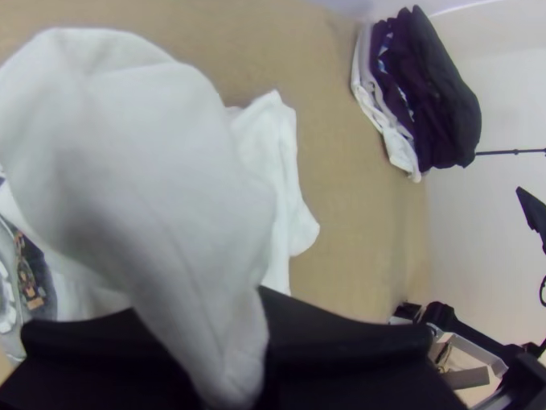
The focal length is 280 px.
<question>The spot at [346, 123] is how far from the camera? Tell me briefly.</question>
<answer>Roughly 43.6 centimeters from the viewpoint.</answer>
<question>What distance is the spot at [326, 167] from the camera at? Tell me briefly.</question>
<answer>39.3 centimeters.</answer>
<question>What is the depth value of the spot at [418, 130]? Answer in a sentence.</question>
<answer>The camera is 48.1 centimeters from the spot at [418, 130].</answer>
